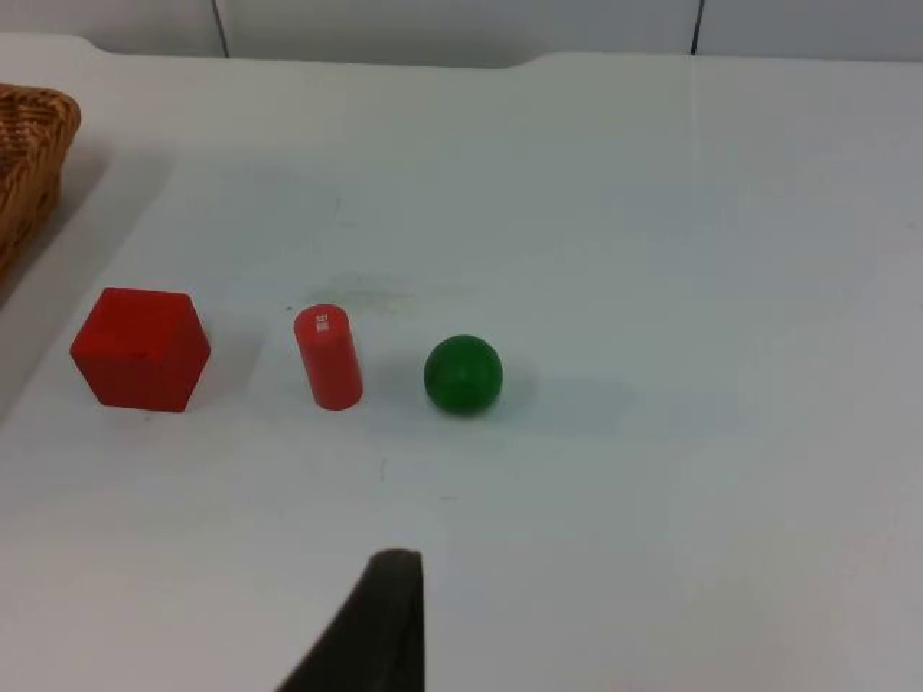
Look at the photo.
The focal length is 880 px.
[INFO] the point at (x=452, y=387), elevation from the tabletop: 0.027 meters
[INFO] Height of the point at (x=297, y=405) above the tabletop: 0.000 meters
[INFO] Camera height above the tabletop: 0.385 meters
